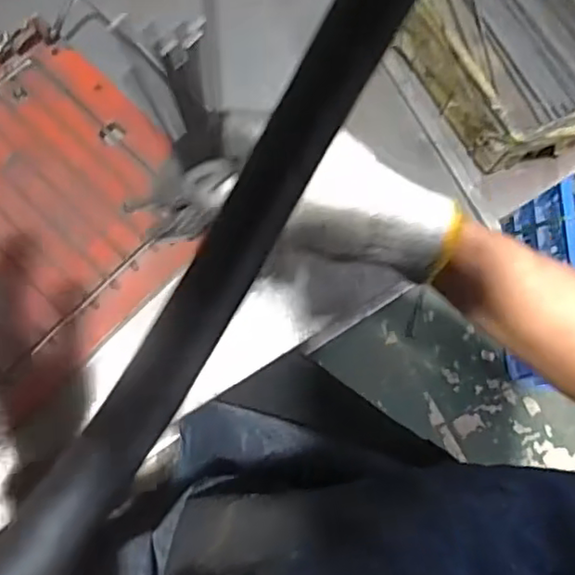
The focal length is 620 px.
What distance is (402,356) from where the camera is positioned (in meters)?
1.154

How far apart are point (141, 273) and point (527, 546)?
0.314m

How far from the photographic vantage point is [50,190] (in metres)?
0.469

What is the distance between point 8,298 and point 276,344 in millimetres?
199

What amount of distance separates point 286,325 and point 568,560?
274 mm

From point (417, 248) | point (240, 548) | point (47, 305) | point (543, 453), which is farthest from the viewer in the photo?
point (543, 453)

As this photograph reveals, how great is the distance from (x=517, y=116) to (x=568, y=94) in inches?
1.78

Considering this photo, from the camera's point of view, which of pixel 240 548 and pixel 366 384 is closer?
pixel 240 548

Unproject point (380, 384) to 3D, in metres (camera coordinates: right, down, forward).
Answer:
(0.171, 0.177, 1.140)

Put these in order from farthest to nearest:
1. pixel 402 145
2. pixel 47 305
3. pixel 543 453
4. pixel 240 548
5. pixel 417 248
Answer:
pixel 543 453, pixel 402 145, pixel 47 305, pixel 240 548, pixel 417 248

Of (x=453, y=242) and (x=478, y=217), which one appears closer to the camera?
(x=453, y=242)

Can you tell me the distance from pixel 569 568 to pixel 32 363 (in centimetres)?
35.7

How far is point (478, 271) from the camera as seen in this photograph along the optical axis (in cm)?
31.8

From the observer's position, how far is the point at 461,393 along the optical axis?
1.138m

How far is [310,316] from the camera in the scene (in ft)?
1.576

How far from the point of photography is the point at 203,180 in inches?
11.25

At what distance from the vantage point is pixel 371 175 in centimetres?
30.6

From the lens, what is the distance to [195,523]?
19.03 inches

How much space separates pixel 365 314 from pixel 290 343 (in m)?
0.647

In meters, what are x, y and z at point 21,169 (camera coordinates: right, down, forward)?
(-0.204, -0.091, 0.473)

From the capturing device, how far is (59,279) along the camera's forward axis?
45.3 cm

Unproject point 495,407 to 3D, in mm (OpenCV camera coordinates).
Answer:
(376, 217, 1128)

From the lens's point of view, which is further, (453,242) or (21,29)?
(21,29)
